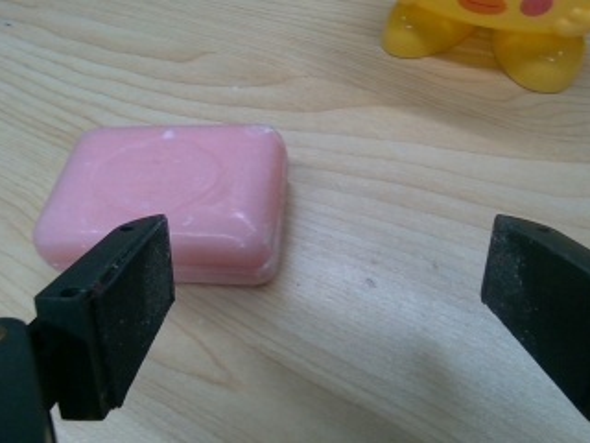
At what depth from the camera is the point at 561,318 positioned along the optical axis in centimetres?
7.2

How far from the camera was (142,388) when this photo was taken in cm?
12.2

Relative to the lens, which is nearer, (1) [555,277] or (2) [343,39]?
(1) [555,277]

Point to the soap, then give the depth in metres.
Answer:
(172, 198), 0.124 metres

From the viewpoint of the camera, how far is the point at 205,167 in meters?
0.13

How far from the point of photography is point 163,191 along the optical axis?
0.13 metres

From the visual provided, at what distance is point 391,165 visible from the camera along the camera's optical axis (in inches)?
6.22

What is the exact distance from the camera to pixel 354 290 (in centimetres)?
13.2

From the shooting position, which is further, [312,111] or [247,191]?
[312,111]

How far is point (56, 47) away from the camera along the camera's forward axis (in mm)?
223

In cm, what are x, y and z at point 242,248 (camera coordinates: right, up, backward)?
(-1.5, -0.8, -11.7)

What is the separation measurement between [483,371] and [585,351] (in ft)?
0.18

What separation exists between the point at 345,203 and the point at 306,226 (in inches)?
0.68

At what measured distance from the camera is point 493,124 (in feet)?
0.54

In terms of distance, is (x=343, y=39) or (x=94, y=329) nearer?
(x=94, y=329)

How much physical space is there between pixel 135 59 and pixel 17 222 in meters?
0.10

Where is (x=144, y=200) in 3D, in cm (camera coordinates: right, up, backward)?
(-4.7, 0.7, -12.5)

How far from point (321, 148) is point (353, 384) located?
9.2cm
